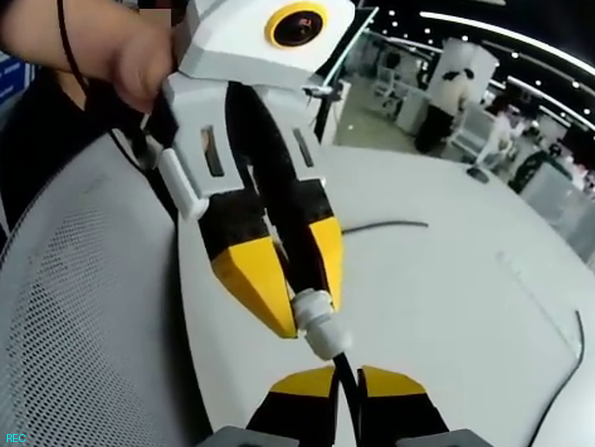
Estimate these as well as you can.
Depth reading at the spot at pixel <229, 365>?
22.1 centimetres
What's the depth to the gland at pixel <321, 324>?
10.5 centimetres
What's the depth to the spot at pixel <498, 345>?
27.0 centimetres
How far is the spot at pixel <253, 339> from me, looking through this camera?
24.8 centimetres
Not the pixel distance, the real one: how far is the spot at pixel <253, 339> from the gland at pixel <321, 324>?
17.1 centimetres
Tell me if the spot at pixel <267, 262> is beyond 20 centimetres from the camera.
nope
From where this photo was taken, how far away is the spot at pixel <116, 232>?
23.5 centimetres
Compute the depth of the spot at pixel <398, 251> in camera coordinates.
39.8 centimetres
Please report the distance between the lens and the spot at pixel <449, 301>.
32.9 centimetres
